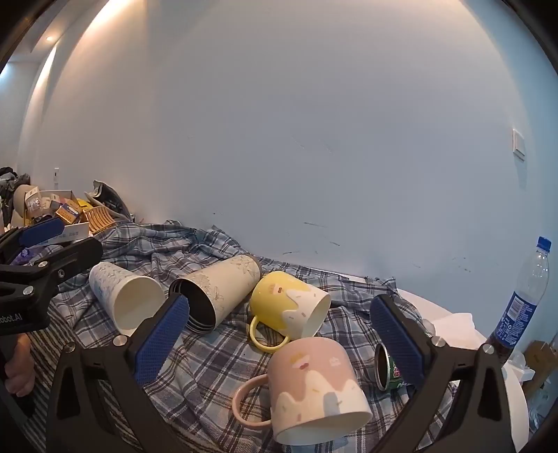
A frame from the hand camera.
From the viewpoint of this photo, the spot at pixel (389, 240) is 49.6 centimeters away.
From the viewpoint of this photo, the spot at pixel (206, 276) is 26.6 centimeters away.
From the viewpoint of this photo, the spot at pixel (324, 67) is 41.2 centimeters away.
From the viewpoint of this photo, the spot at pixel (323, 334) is 29.8 centimeters away.
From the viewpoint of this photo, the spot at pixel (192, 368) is 20.0 centimeters away.
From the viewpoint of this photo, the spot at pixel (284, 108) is 46.2 centimeters away.
